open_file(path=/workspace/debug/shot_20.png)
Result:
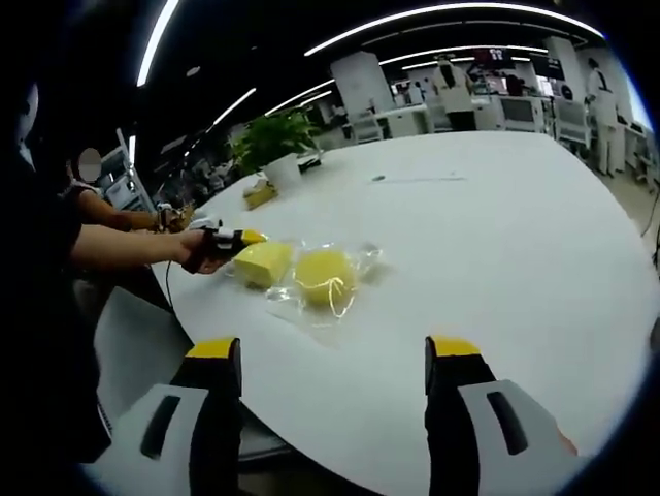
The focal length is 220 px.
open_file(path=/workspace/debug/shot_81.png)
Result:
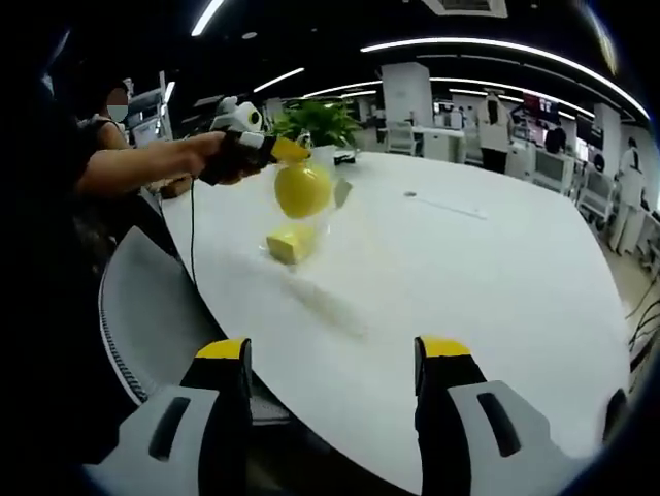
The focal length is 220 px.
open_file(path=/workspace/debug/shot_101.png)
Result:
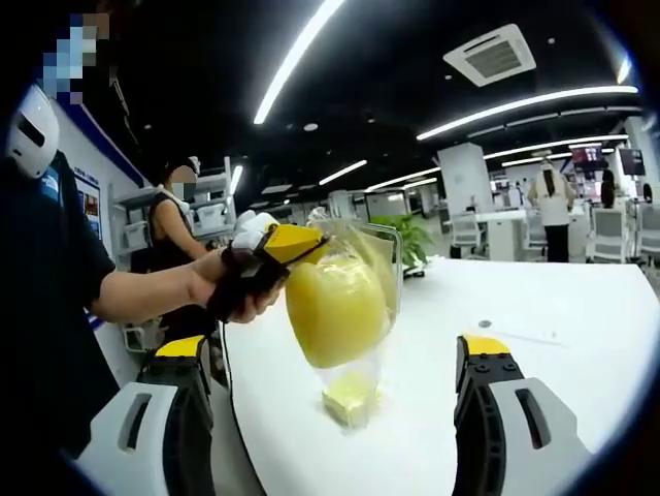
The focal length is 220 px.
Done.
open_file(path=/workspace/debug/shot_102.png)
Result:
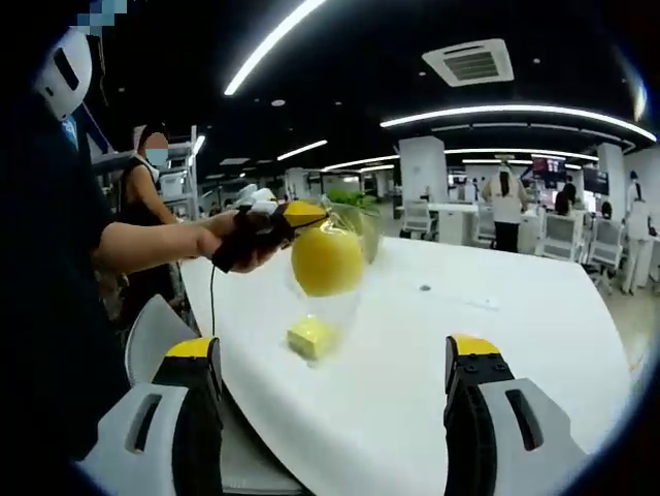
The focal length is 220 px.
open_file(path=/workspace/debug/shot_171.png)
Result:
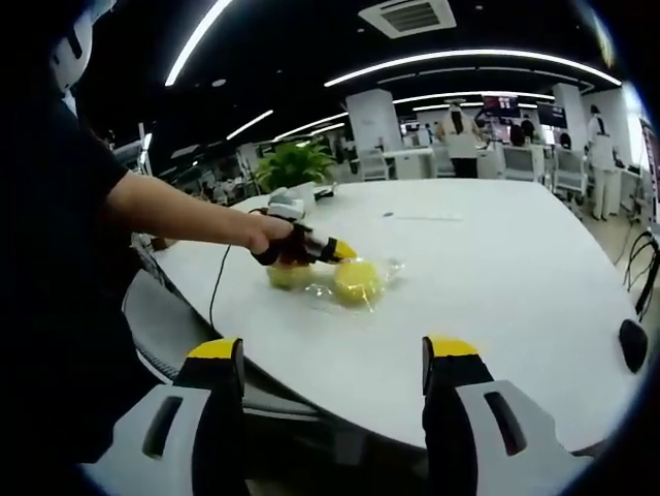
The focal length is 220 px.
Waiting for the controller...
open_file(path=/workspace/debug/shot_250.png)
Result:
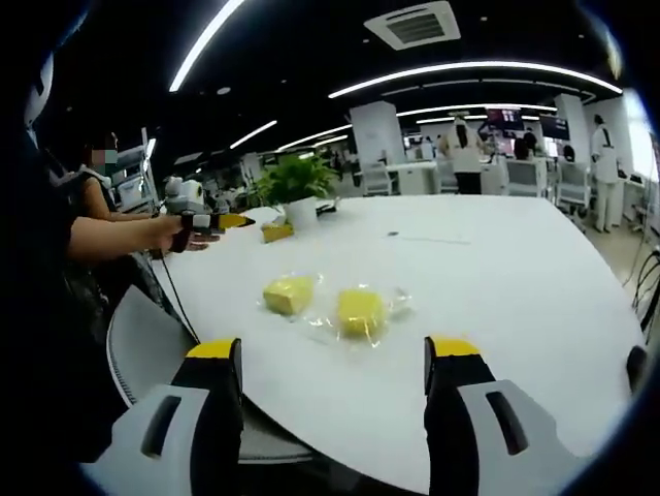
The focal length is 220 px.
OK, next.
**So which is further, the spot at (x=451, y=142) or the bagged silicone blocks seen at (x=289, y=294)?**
The spot at (x=451, y=142).

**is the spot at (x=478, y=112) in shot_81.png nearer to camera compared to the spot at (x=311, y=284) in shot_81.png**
No.

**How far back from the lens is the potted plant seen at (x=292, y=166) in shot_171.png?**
~0.881 m.

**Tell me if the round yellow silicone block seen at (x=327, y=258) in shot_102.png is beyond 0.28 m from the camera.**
No.

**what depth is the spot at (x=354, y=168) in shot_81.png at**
~0.936 m.

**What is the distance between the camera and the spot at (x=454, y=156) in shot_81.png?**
~2.667 m.

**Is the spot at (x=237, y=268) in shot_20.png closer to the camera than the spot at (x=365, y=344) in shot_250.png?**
No.

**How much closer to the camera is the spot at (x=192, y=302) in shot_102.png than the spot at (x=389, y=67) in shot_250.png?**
2.291 m.

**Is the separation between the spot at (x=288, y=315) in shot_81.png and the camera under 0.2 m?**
No.

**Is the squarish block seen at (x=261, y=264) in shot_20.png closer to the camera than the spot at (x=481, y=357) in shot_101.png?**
No.

